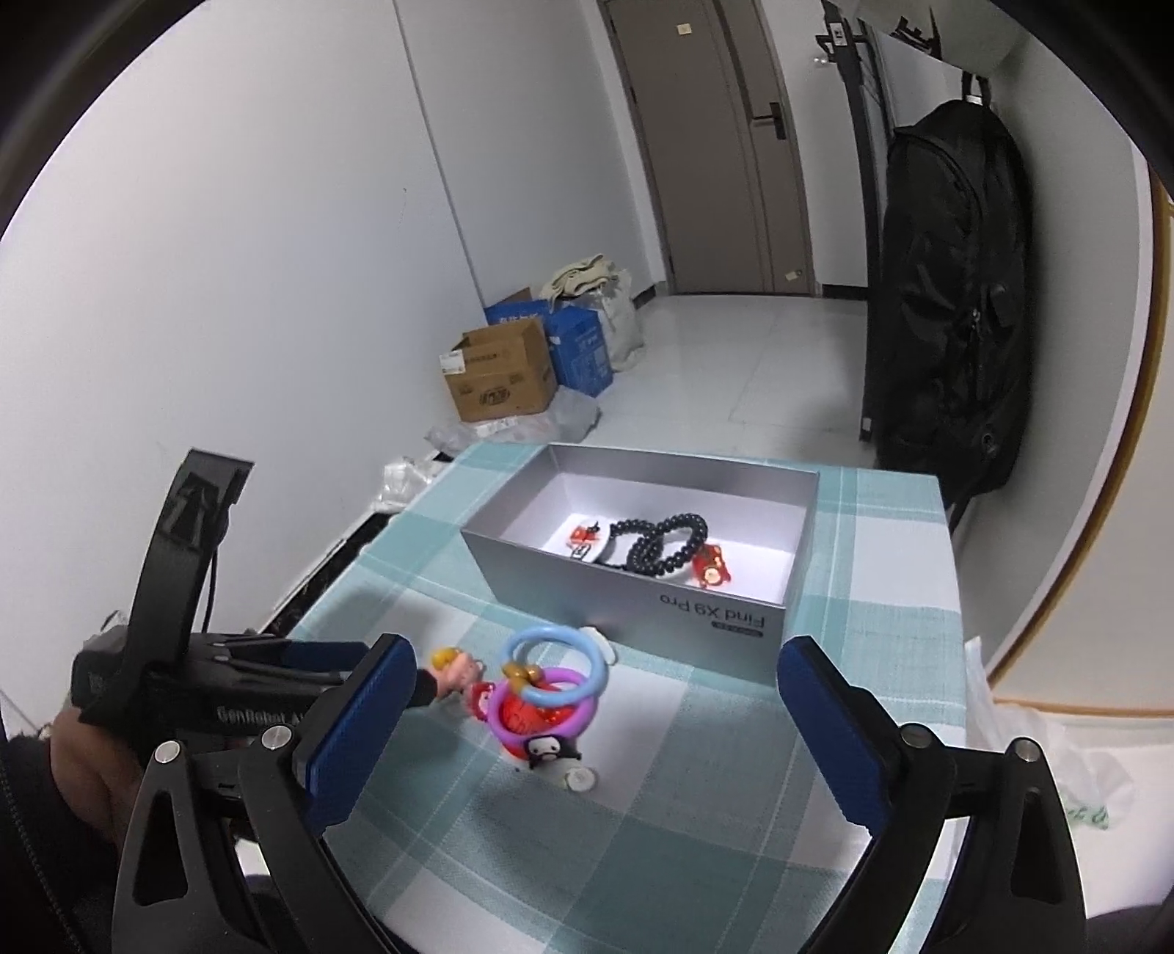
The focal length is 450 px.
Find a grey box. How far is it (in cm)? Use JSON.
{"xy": [752, 505], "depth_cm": 25.8}
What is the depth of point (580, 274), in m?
1.362
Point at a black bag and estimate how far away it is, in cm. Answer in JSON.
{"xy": [952, 303], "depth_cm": 27.8}
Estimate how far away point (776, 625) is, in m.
0.170
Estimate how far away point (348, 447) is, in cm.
102.1
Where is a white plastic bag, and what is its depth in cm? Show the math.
Position in the image: (572, 412)
Opposite edges: (430, 430), (599, 411)
Apparent size = sqrt((599 - 430)^2 + (430 - 411)^2) = 170 px
Actual size ≈ 50.2 cm
Depth = focal length * actual size / apparent size = 450 * 50.2 / 170 = 132.9 cm
